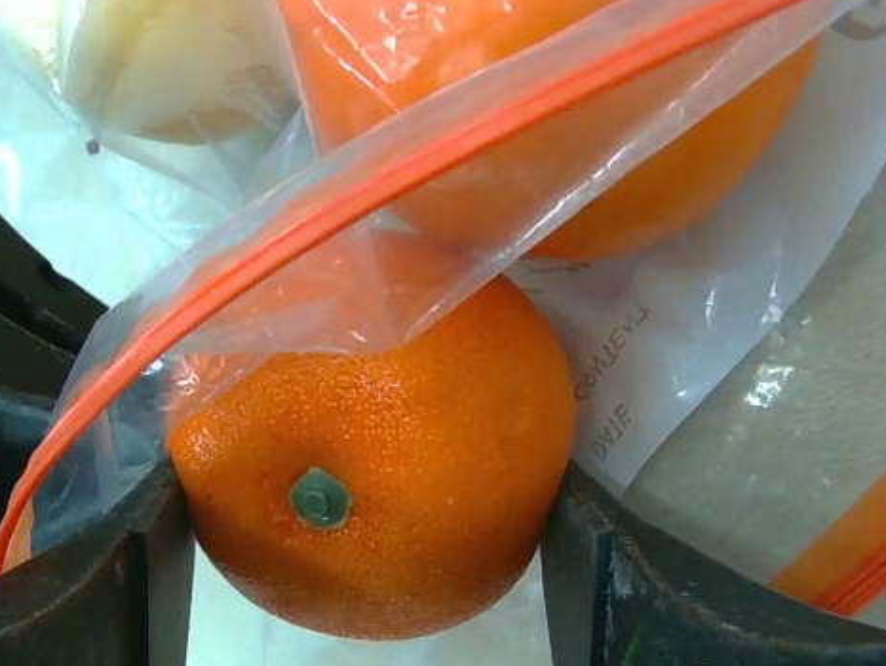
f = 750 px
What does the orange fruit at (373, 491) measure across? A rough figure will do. 7 cm.
